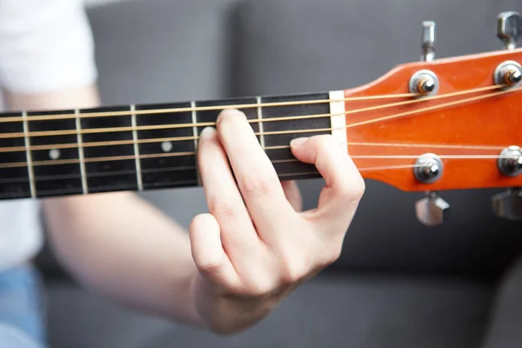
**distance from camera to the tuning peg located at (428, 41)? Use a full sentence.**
From the lens, the tuning peg located at (428, 41) is about 455 mm away.

